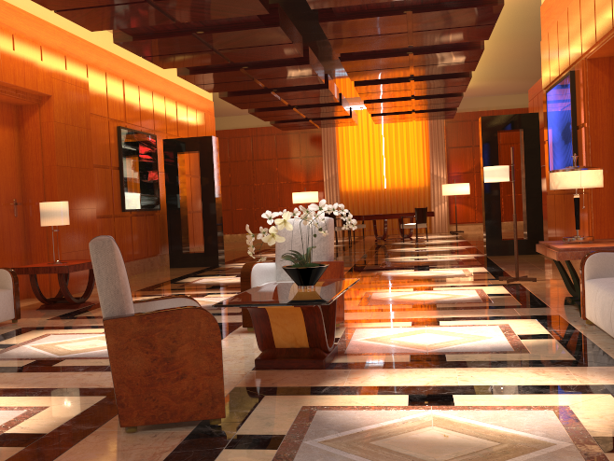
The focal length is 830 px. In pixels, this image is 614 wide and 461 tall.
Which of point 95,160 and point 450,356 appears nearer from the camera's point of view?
point 450,356

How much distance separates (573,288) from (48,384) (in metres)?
4.92

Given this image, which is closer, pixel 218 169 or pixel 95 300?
pixel 95 300

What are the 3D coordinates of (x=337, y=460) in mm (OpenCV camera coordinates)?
(125, 960, 3461)

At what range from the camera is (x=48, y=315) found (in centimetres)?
896

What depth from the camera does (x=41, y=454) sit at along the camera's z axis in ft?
12.0

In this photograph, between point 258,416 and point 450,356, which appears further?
point 450,356

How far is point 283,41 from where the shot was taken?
1110 centimetres

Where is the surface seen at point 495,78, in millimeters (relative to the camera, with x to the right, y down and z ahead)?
(4966, -4024, 22452)

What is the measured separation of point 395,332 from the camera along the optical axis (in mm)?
6803

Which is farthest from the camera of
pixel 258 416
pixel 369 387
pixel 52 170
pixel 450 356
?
pixel 52 170

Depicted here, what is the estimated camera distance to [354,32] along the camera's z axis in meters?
10.8

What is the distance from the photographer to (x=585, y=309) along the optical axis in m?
6.77

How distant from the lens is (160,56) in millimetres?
11572

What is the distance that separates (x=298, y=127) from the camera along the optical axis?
23.3 m

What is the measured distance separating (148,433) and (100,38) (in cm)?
1059

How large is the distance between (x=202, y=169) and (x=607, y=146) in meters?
7.88

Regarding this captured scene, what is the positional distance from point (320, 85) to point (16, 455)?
12938 mm

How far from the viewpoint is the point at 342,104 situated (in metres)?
19.0

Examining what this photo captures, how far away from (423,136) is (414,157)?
69 cm

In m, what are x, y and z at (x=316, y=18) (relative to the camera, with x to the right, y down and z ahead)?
(0.15, -3.52, 13.78)

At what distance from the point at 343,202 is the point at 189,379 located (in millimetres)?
23005

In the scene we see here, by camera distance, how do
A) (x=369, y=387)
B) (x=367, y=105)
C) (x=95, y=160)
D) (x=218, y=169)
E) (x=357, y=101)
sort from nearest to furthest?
(x=369, y=387), (x=95, y=160), (x=218, y=169), (x=367, y=105), (x=357, y=101)
